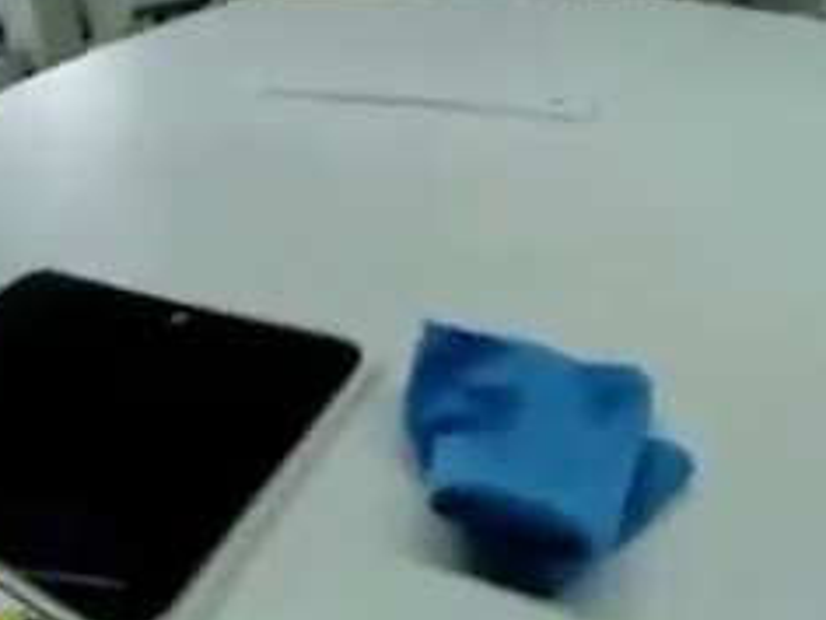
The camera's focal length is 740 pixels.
Query: please estimate depth for the blue cleaning cloth
Reply in plain English.
Result: Maybe 23.5 cm.
Query: The blue cleaning cloth width? Reply in plain English.
Result: Approximately 9.2 cm.
